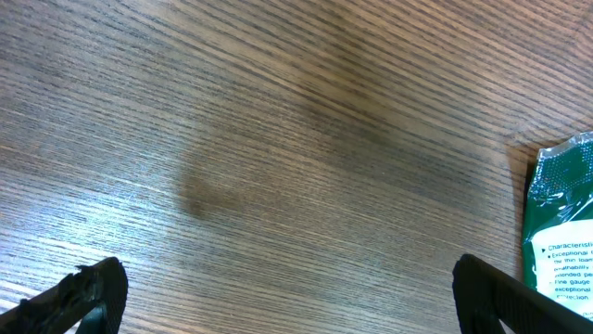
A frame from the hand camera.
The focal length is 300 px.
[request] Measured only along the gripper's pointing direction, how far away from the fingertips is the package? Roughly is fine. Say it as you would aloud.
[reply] four centimetres
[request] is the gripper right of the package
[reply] no
